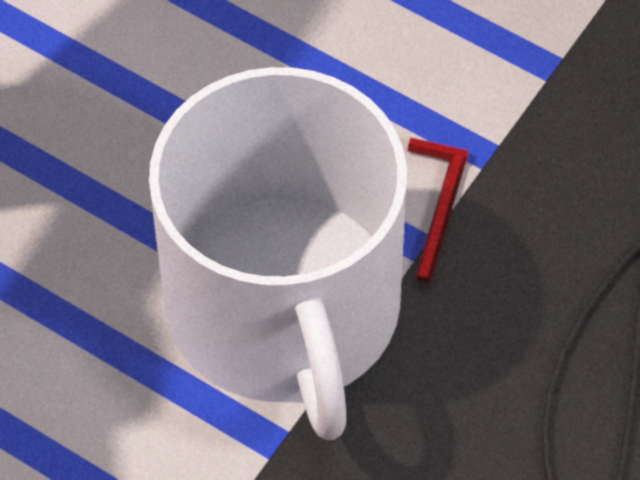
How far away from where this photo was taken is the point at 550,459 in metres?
0.870

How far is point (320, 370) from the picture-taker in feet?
2.662

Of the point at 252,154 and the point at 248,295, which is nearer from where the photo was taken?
the point at 248,295

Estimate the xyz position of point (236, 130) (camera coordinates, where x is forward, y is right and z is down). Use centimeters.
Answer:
(87.9, -3.0, -4.0)

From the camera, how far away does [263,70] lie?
85.5 cm

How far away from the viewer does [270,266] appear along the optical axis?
910 millimetres

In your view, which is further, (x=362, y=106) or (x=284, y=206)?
(x=284, y=206)

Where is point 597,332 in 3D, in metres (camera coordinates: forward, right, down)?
(0.900, 0.103, 0.034)

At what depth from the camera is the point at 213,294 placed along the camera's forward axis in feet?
2.718

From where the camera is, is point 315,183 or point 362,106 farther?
point 315,183

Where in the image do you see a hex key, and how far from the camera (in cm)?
[443, 201], 92.3 cm

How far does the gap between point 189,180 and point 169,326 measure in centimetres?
5.6

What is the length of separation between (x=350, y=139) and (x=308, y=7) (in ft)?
0.389

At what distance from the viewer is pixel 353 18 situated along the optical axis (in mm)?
974

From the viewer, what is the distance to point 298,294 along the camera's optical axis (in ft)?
2.682

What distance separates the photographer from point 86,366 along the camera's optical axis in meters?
0.893

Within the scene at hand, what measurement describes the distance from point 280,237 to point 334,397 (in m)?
0.117

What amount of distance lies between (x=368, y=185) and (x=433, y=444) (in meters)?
0.098
